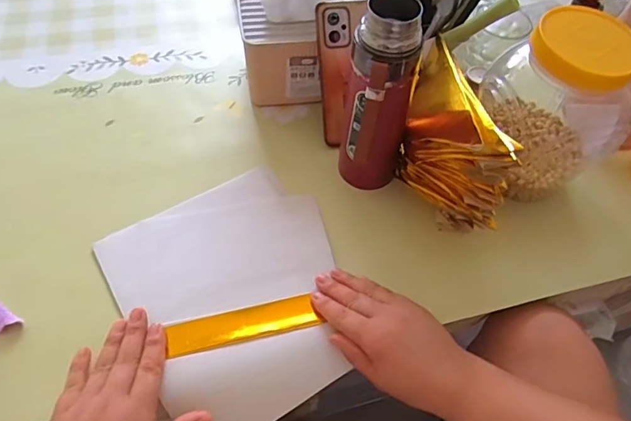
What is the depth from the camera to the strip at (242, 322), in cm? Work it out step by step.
Edge pixels: (166, 342), (314, 308)
Real size across the view ≈ 14.3 cm
Size in pixels = √((314 - 166)² + (342 - 308)²) = 152 px
Focal length ≈ 470 px
Distance = focal length × real size / size in pixels = 470 × 14.3 / 152 = 44.2 cm
